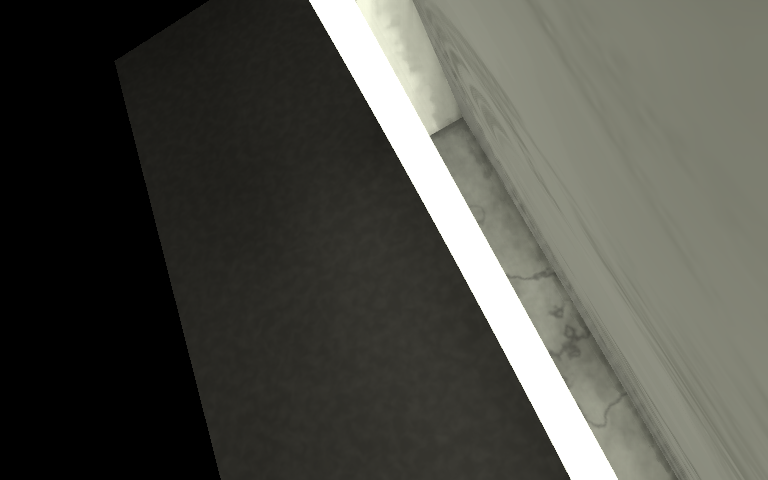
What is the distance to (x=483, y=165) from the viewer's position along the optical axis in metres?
2.516

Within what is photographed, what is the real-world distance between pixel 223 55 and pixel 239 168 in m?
0.707

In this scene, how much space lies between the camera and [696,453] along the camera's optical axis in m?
1.242

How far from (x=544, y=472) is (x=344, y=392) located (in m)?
0.776

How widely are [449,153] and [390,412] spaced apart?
1.058 m

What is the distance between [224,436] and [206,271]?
73.1 cm

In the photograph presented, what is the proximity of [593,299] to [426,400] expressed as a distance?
3.022 ft

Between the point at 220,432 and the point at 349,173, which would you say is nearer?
the point at 220,432

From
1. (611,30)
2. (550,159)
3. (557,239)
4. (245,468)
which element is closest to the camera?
(611,30)

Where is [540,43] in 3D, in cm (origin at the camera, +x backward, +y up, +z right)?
(-70.9, 22.2, 17.7)

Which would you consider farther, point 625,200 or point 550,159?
point 550,159

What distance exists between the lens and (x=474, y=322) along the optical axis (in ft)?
7.604

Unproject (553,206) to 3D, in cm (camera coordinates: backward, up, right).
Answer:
(-134.8, 7.2, 36.4)

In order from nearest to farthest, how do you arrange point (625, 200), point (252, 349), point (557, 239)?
point (625, 200) < point (557, 239) < point (252, 349)

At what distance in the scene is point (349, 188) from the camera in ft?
8.887

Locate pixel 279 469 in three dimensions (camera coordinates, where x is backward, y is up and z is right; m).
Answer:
(-2.374, -0.868, -0.395)

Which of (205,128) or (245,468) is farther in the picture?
(205,128)

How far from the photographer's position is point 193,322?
2739 mm

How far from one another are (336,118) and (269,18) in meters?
0.791

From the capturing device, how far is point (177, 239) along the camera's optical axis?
2.932 m

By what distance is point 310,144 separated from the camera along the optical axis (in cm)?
286.3

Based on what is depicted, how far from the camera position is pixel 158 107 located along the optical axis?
3286mm

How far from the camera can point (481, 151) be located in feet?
8.336
